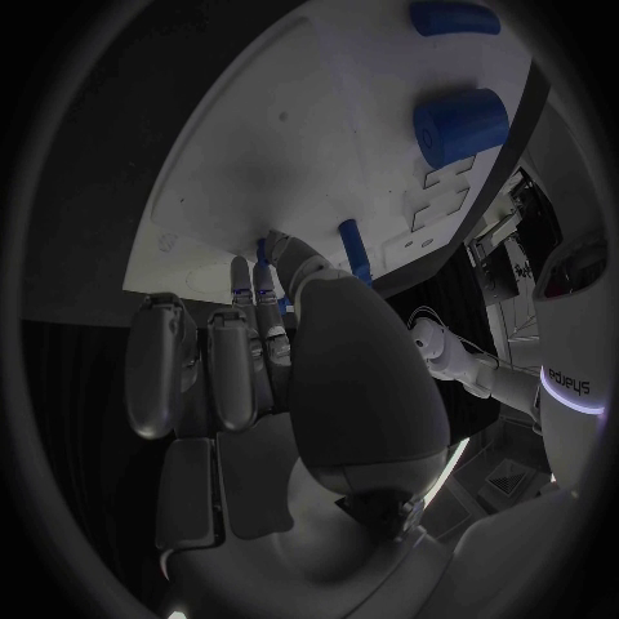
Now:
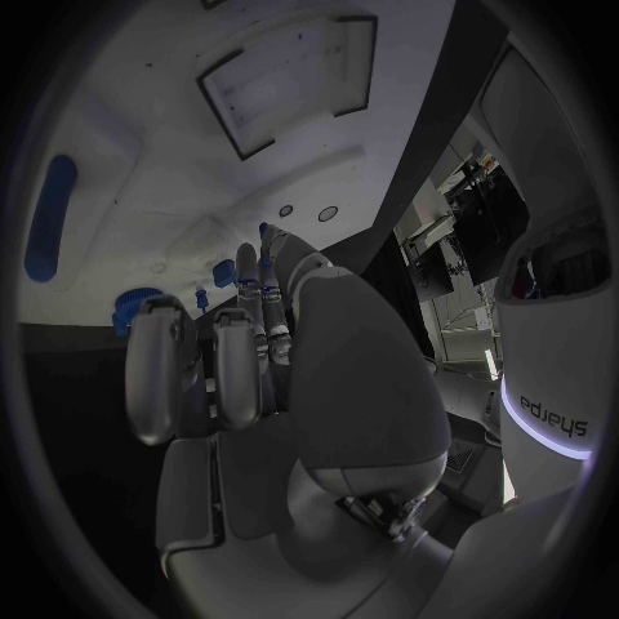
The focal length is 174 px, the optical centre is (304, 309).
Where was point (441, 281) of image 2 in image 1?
[507, 284]
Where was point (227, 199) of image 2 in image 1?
[387, 238]
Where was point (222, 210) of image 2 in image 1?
[382, 243]
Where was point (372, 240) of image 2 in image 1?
[447, 251]
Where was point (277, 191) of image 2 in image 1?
[410, 235]
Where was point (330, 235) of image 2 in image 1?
[423, 252]
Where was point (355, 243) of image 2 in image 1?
[435, 254]
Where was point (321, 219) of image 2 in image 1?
[423, 245]
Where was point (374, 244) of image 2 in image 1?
[448, 253]
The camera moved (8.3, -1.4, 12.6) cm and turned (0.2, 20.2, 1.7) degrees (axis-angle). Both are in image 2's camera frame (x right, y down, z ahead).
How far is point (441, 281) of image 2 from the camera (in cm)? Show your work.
In image 1: (507, 284)
Lens distortion: too large to triangulate
Depth: about 116.2 cm
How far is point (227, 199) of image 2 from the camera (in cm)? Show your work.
In image 1: (387, 238)
Lens distortion: too large to triangulate
Depth: about 10.6 cm
